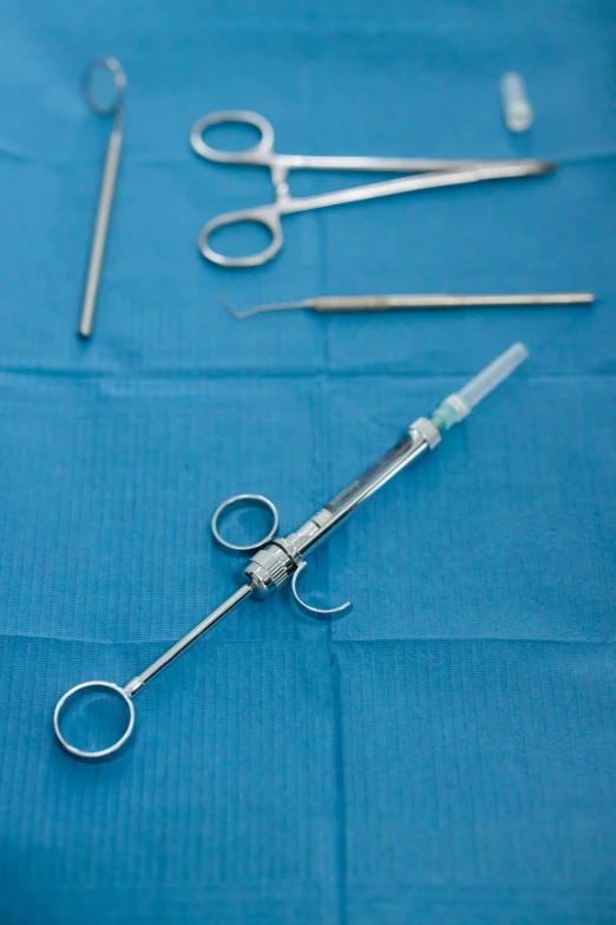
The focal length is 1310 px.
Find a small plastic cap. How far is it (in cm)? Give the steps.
Position in the image: (478, 388)
Opposite edges: (436, 425), (525, 346)
Apparent span = sqrt((525 - 436)^2 + (425 - 346)^2) = 119 px
True span: about 4.8 cm
Depth = focal length * true span / apparent span = 1310 * 4.8 / 119 = 52.8 cm
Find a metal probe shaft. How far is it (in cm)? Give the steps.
Position in the image: (414, 303)
Opposite edges: (227, 306), (591, 295)
Apparent span = sqrt((591 - 227)^2 + (306 - 295)^2) = 364 px
True span: about 15.3 cm
Depth = focal length * true span / apparent span = 1310 * 15.3 / 364 = 55.1 cm
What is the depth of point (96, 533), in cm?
50.6
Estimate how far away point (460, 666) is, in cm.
48.9
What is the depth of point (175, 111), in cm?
59.6
